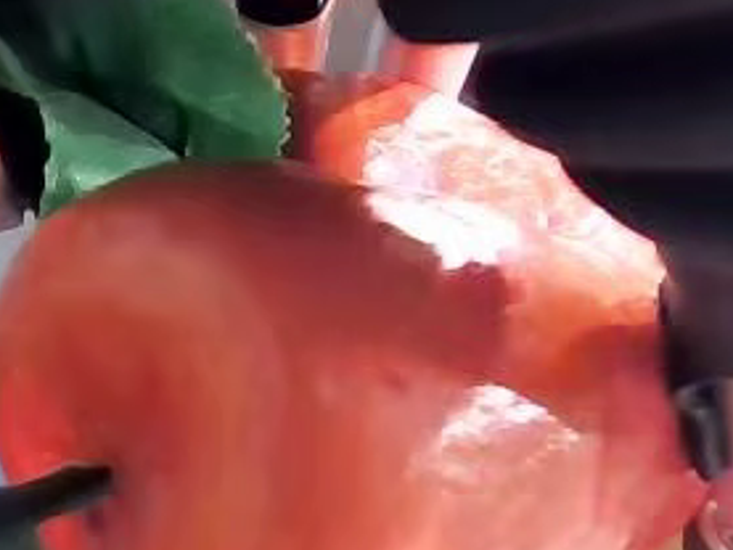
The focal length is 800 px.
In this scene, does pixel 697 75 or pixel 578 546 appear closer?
pixel 697 75

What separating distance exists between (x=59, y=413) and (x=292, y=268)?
0.03 meters

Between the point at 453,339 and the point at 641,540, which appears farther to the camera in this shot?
the point at 641,540

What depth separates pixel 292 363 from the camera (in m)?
0.06

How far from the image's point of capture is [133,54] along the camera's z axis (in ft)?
0.26

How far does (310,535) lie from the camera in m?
0.06

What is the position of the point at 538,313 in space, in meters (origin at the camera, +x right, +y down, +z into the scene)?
(0.015, 0.004, 0.074)

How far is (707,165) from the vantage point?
6.0cm

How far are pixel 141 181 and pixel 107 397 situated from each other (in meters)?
0.02

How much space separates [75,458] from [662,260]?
57 mm

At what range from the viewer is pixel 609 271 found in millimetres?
89

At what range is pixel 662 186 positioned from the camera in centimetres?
6.3

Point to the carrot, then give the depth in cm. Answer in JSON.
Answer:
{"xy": [326, 440], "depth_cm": 6.4}

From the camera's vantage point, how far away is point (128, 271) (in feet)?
0.22

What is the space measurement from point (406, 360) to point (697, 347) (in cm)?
3.0

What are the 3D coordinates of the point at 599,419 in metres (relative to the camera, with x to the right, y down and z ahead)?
(0.022, 0.014, 0.077)

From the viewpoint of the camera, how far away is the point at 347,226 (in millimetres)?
68
